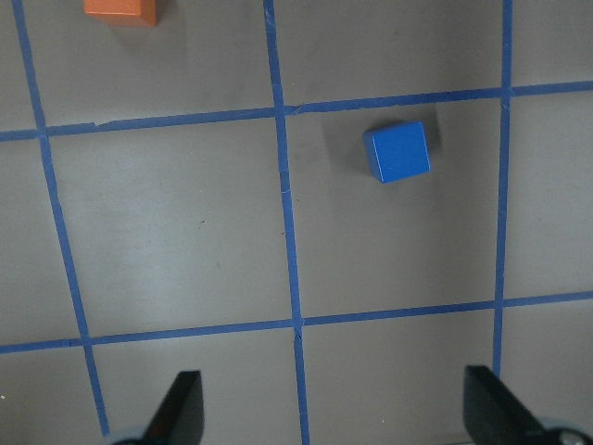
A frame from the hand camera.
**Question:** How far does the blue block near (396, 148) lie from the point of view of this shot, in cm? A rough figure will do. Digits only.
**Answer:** 41

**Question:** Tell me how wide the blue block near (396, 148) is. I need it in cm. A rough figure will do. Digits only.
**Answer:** 6

